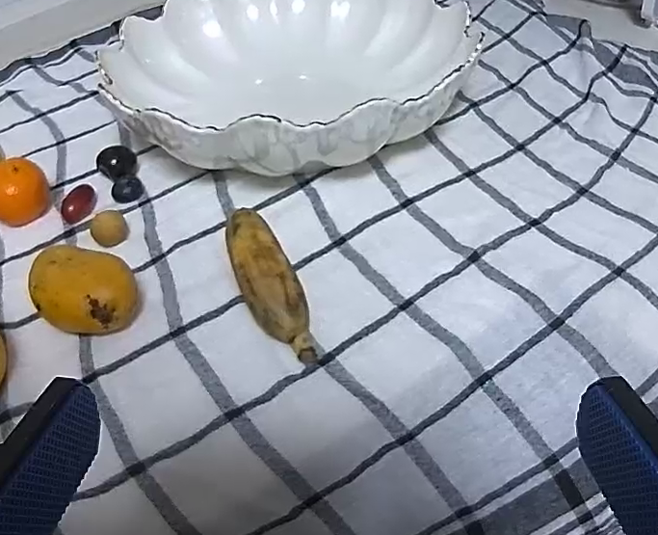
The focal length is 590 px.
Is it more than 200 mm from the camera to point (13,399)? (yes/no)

Yes.

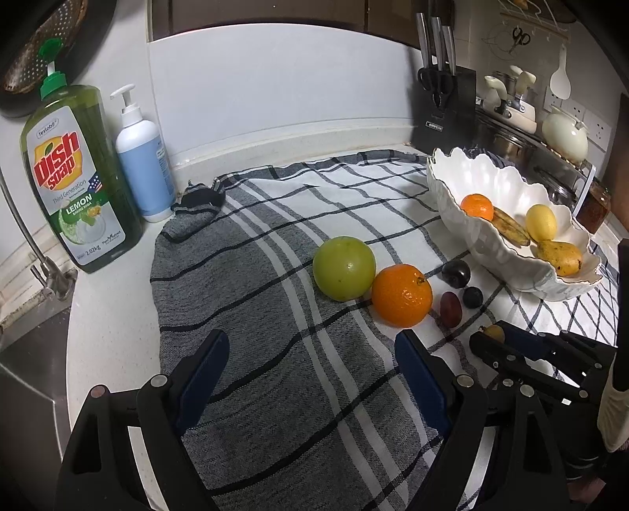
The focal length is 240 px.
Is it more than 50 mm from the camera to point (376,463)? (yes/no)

Yes.

